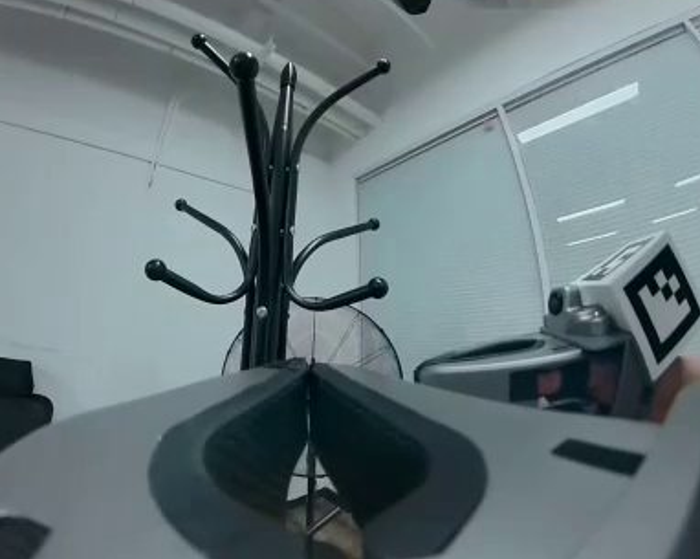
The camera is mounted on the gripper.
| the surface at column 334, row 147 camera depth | 86.7in |
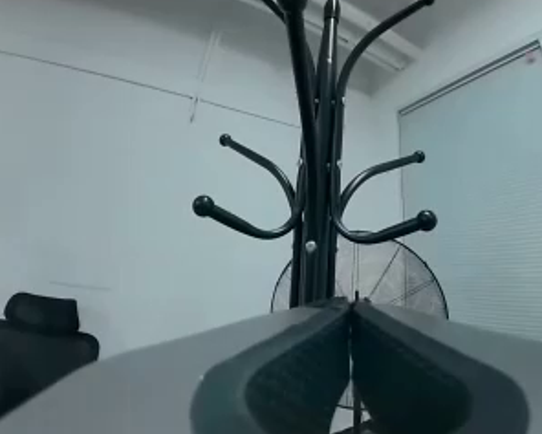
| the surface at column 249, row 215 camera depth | 64.1in |
